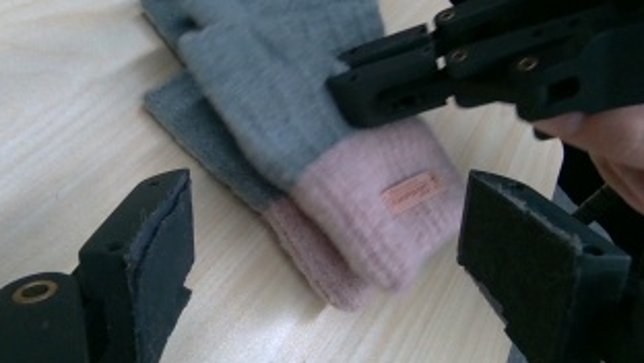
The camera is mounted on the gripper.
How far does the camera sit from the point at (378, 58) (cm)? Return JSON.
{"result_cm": 17.1}
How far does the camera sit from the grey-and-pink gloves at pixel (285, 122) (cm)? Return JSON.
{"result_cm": 15.9}
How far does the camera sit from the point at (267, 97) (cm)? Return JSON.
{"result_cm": 15.9}
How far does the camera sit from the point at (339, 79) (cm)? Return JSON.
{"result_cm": 16.8}
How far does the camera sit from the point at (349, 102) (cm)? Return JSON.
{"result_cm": 16.8}
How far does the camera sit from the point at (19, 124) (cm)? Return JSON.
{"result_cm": 14.3}
